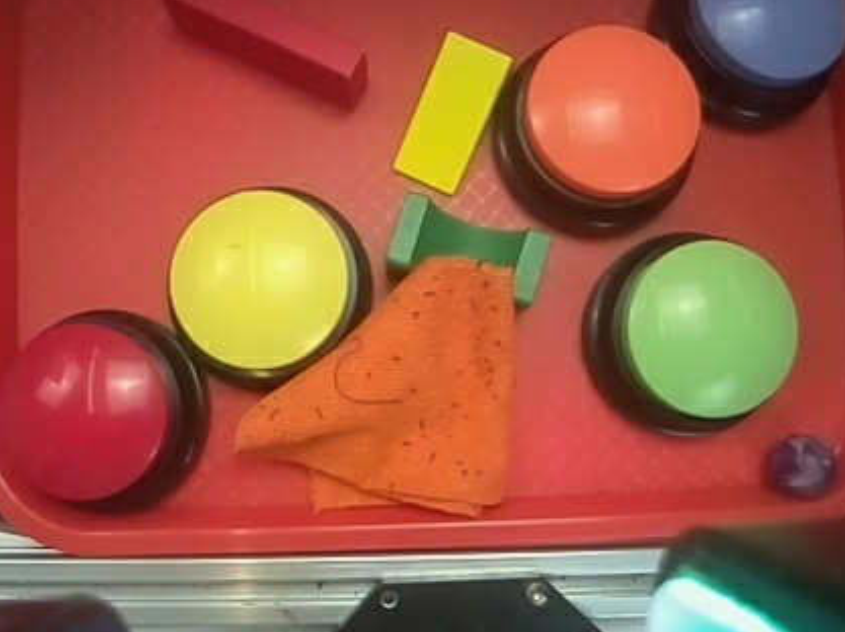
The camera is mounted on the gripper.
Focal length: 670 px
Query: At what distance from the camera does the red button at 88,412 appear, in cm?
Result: The red button at 88,412 sits about 26.0 cm away.
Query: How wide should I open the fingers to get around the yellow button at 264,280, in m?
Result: 0.076 m wide.
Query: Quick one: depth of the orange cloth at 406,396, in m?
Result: Roughly 0.266 m from the viewpoint.
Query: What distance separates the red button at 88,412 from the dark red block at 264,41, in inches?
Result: approx 6.5 in
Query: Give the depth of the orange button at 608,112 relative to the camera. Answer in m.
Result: Approximately 0.258 m.
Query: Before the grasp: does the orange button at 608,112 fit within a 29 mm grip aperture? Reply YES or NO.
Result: NO
